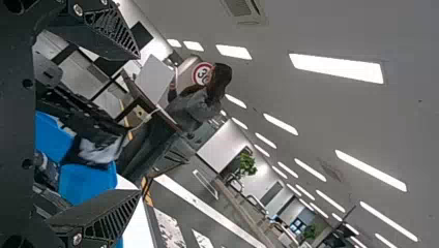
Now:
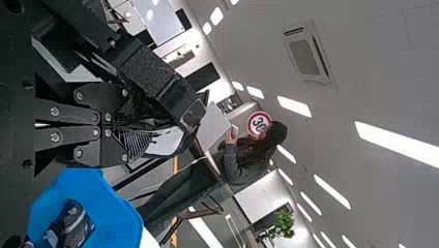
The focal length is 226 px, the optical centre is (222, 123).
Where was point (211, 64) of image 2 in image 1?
[140, 24]
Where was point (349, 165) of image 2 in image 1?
[291, 97]
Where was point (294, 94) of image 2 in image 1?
[232, 40]
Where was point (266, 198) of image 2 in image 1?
[227, 147]
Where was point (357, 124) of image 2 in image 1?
[291, 56]
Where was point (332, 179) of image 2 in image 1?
[279, 113]
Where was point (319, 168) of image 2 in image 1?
[267, 106]
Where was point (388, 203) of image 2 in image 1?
[325, 120]
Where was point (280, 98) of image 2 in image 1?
[219, 47]
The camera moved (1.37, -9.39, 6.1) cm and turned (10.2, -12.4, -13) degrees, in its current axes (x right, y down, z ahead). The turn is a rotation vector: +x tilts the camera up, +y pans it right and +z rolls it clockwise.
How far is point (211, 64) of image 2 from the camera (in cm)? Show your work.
Match in image 1: (140, 24)
Lens distortion: small
Without the rotation = (140, 24) rotated by (-10.2, 12.4, 13) degrees = (212, 63)
Parallax in x = 212 - 211 = 1 px, too small to triangulate
Depth by eye ≈ 860.5 cm
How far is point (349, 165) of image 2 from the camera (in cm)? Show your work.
Match in image 1: (291, 97)
Lens distortion: small
Without the rotation = (291, 97) rotated by (-10.2, 12.4, 13) degrees = (349, 160)
Parallax in y = 160 - 165 = -5 px, too small to triangulate
Depth by eye ≈ 381.7 cm
